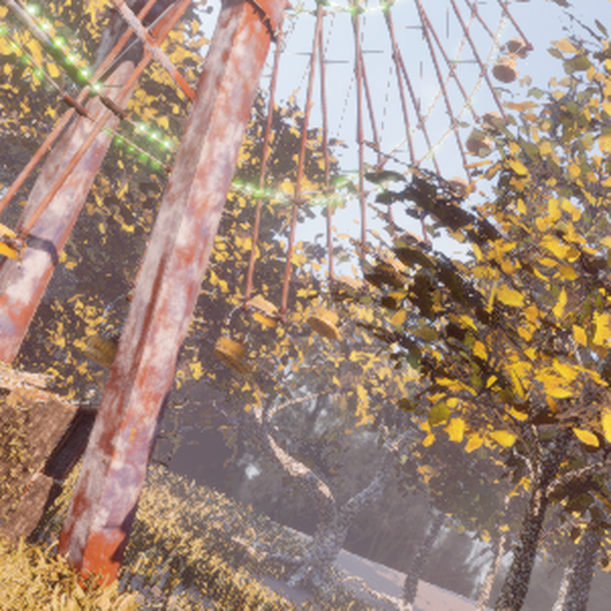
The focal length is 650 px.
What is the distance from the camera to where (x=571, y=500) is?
61.5ft

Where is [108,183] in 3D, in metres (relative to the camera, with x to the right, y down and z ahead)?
(-15.00, -9.70, 50.37)

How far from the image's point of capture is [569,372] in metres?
11.2

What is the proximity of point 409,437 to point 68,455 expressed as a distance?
160ft

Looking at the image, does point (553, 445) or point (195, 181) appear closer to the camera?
point (553, 445)

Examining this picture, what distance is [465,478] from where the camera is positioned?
48.1 m

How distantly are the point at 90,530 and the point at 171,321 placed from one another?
5178 millimetres

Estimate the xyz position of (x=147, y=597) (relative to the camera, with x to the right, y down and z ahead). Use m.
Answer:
(-4.67, 8.58, 21.78)

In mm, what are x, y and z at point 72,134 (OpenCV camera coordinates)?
(-7813, -5881, 21913)

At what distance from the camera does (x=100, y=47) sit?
22.2m

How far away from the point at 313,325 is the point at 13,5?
1739cm

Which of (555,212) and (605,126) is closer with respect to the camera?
(555,212)

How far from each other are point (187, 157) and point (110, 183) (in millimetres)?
35828

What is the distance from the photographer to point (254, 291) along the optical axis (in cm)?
4677

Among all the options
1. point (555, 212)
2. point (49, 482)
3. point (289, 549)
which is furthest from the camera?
point (289, 549)

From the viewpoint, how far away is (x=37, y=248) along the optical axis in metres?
22.2

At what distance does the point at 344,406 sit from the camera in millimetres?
70511

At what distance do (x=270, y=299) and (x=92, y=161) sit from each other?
2460cm

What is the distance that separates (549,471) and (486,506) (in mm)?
36806

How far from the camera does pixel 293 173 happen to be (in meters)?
50.4

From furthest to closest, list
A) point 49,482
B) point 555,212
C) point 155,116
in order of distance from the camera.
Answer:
point 155,116 > point 49,482 > point 555,212

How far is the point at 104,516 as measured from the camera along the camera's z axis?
1710 centimetres

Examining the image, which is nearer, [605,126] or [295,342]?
[605,126]
